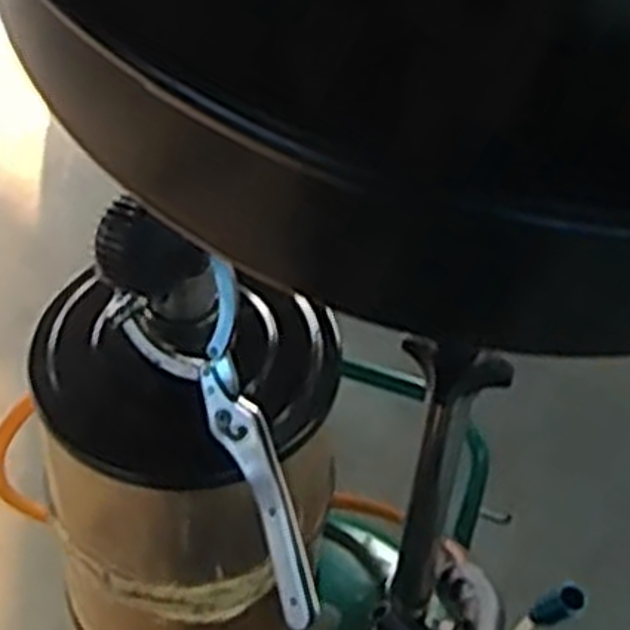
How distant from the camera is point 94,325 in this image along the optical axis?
774mm

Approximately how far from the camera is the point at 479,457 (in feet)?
3.95

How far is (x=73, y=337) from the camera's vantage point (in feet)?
2.54

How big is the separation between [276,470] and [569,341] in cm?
38.9

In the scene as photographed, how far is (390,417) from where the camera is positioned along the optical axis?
4.195 feet

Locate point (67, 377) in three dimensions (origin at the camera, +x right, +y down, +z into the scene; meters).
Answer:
(-0.179, 0.043, 0.774)

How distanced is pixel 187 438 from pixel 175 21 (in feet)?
1.27

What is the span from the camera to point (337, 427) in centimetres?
129.0

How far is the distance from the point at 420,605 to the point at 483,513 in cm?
21.6

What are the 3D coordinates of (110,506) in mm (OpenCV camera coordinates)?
(-182, 165, 965)

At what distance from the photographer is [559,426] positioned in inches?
46.94

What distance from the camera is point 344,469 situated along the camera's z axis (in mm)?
1286

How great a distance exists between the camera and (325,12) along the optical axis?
447mm

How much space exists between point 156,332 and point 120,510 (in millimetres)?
287

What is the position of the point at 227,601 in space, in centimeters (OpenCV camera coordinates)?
(-6.6, 20.7, 82.1)

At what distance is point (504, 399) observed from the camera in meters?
1.23
